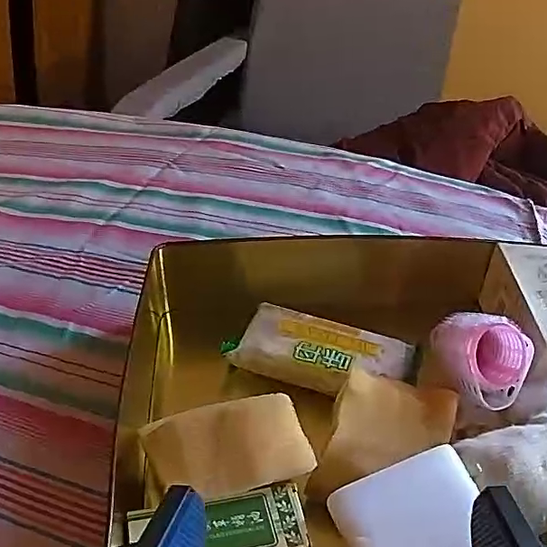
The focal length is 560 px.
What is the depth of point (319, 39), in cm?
91.8
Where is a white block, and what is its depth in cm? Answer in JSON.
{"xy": [402, 521], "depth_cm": 20.5}
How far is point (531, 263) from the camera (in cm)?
33.5
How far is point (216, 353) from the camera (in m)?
0.326
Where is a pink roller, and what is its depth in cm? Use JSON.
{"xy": [482, 354], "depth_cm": 26.8}
